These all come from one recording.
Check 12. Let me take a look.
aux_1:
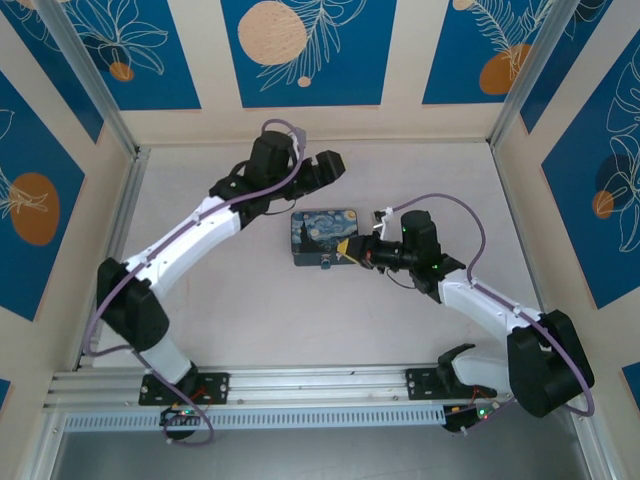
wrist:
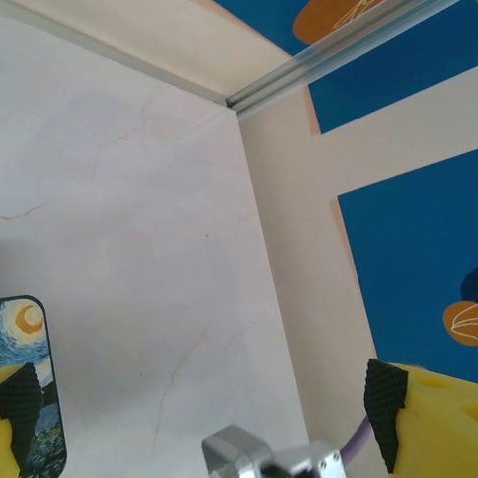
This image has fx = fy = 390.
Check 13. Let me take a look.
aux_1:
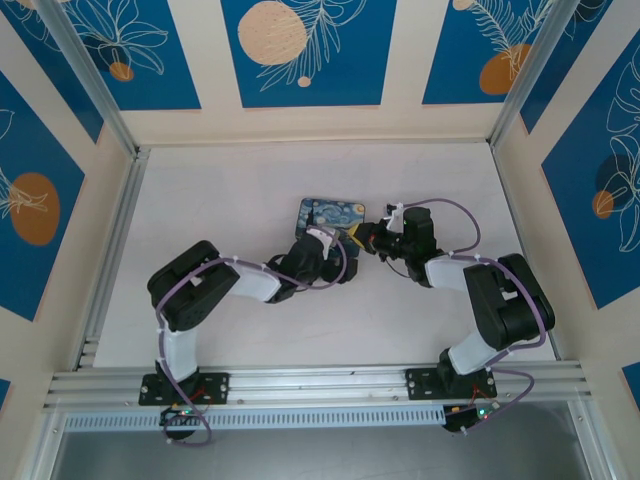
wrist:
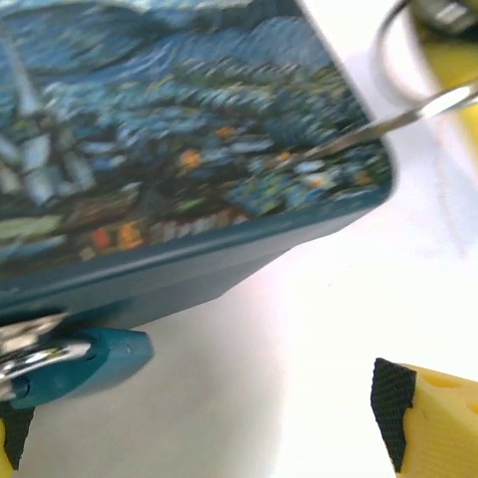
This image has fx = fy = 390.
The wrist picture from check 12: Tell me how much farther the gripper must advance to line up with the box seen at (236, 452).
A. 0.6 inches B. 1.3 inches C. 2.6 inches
C. 2.6 inches
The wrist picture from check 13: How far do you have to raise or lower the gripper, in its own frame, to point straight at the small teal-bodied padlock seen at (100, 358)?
0.7 inches up
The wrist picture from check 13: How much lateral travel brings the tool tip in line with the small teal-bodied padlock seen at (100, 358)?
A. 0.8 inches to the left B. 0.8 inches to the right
A. 0.8 inches to the left
